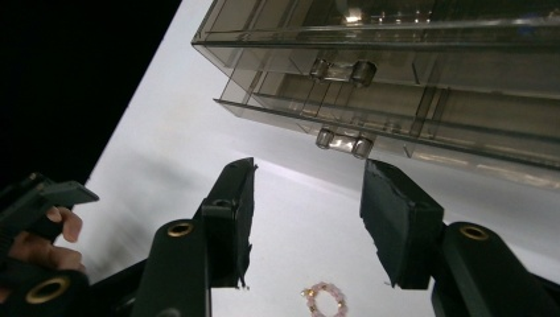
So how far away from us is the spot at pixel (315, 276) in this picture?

8.2 inches

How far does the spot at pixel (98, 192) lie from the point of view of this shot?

17.1 inches

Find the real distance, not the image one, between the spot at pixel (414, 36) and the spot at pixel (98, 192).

18.5 inches

